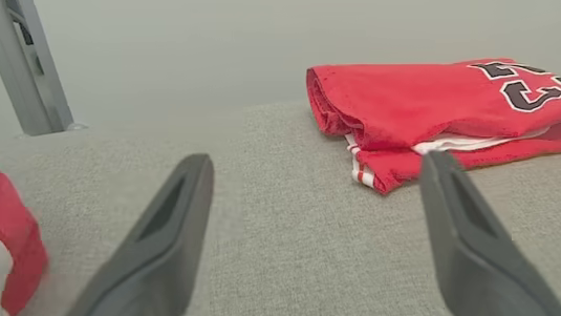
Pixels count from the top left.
Next, the distance between the point at (560, 255) and the folded jersey at (458, 106).
Answer:
About 14.3 centimeters.
When you look at this photo, can you tell me which of the two, the folded jersey at (458, 106) or the point at (560, 255), is positioned farther away from the camera that took it?
Answer:
The folded jersey at (458, 106).
Okay, how far behind the point at (333, 176) does the point at (345, 27) sit?
Answer:
About 37.4 centimeters.
Roughly how much farther back than the point at (255, 199) is the point at (319, 14)?
Answer:
About 37.7 centimeters.
What's the z-distance of the point at (427, 84) from the camera?
Answer:
About 41.6 centimeters.
Can you tell how far the point at (147, 162) is from the camera?
Answer:
About 40.3 centimeters.
